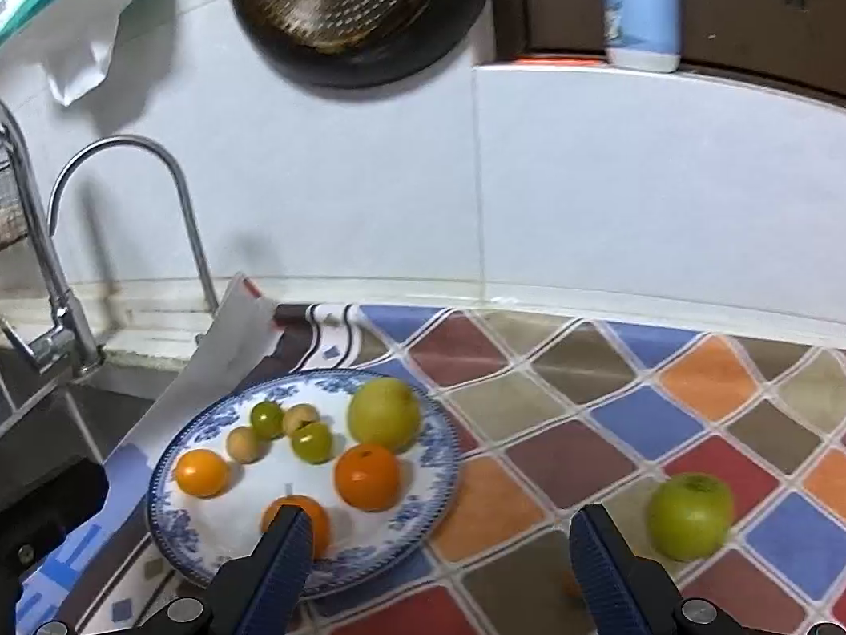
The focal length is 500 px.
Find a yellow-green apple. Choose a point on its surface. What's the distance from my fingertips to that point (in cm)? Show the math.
Where the fingertips would meet: pixel (445, 515), depth ≈ 12.9 cm
Yellow-green apple: pixel (384, 413), depth ≈ 31.7 cm
Forward = object depth − fingertip depth = 31.7 − 12.9 = 18.8 cm
Right of the fingertips ≈ -3.8 cm
Down from the fingertips ≈ -1.4 cm
Total distance = √(forward² + right² + down²) = √(18.8² + (-3.8)² + (-1.4)²) = 19.2 cm
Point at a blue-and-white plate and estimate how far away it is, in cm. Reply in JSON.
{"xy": [438, 477], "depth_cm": 30.4}
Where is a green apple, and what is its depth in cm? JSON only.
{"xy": [688, 515], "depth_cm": 22.7}
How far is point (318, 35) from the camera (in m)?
0.297
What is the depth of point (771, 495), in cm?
27.3
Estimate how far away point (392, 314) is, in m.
0.433
